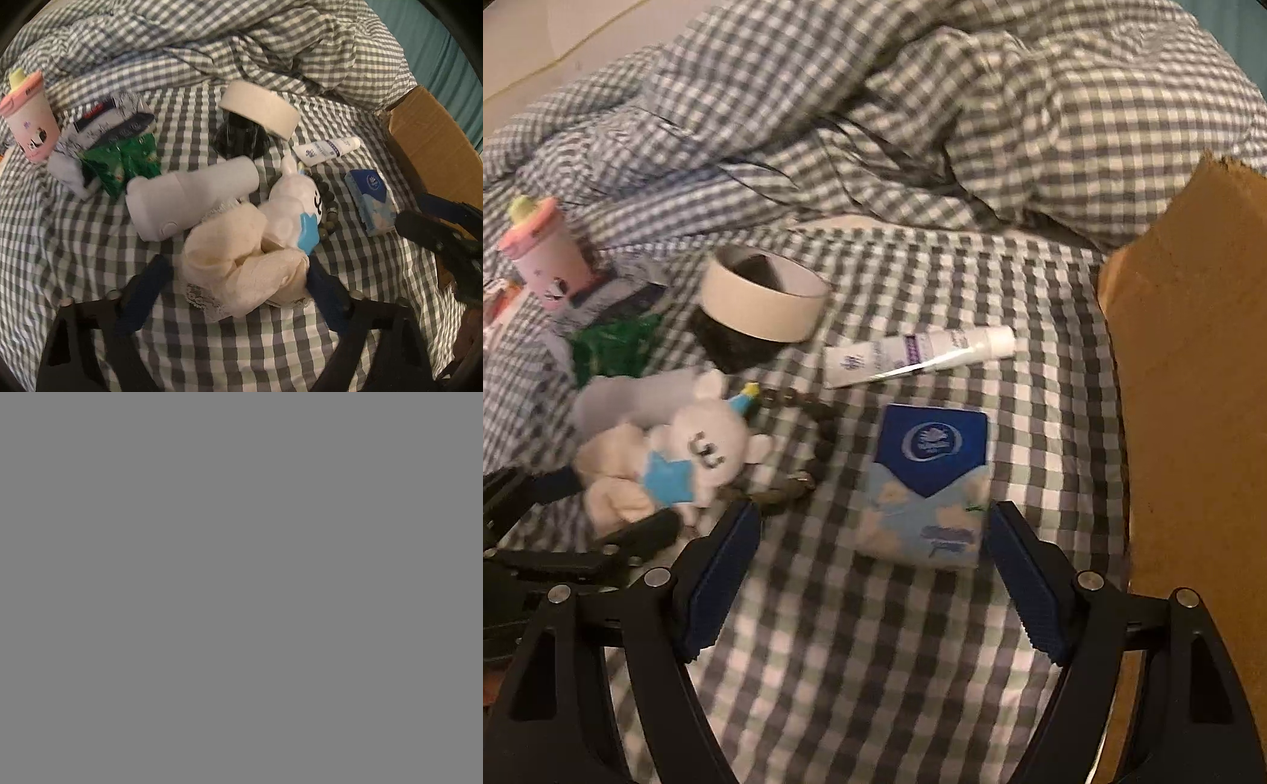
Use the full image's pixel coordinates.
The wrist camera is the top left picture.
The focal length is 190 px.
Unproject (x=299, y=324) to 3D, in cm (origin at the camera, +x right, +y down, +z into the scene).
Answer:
(4.8, 8.7, 11.1)

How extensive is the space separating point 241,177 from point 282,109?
2.86 inches

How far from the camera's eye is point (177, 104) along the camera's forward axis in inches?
8.71

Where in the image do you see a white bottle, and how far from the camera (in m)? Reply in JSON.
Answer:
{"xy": [187, 196], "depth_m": 0.114}

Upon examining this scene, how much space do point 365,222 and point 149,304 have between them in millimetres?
191

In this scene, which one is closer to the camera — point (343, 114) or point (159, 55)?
point (159, 55)

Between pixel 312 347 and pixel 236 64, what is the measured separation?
387 millimetres

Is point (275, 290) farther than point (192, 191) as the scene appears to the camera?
No

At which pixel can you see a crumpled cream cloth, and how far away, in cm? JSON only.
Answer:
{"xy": [241, 265], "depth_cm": 9.0}

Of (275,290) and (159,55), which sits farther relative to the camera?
(159,55)

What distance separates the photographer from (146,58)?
20.1 centimetres

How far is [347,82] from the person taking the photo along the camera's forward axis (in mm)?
230

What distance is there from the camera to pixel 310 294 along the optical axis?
96 millimetres

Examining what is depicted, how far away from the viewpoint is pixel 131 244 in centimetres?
12.4

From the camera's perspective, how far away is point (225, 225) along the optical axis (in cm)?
9.7

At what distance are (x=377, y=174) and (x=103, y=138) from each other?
305 mm

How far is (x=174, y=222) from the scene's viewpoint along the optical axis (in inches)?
4.40

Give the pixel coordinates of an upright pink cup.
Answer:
(28, 114)

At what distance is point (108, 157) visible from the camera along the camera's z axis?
0.425ft

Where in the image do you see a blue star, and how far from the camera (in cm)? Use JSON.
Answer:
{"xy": [309, 234], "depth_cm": 10.4}

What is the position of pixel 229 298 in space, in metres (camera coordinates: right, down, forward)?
(-0.002, 0.045, 0.084)
